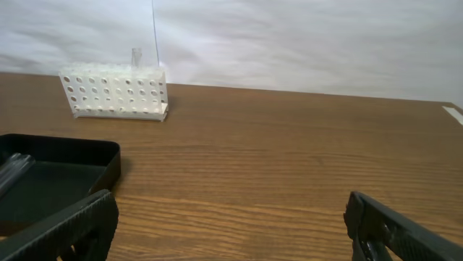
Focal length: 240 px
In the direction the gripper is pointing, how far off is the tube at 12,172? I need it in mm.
roughly 182 millimetres
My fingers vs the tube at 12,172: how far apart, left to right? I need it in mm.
306 millimetres left
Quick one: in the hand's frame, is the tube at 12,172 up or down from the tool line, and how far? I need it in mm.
130 millimetres down
